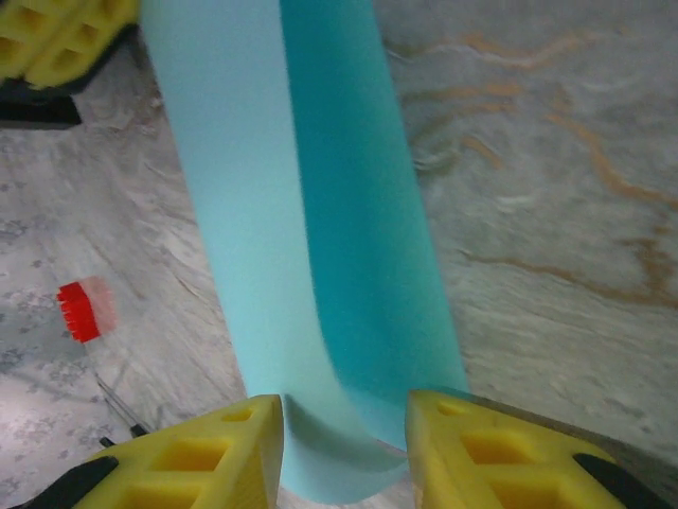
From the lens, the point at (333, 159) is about 0.09 meters away.
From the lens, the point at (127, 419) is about 0.55 meters away.
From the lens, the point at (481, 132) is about 0.07 meters away.
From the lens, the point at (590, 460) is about 0.06 meters away.
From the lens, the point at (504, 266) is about 0.08 meters away.
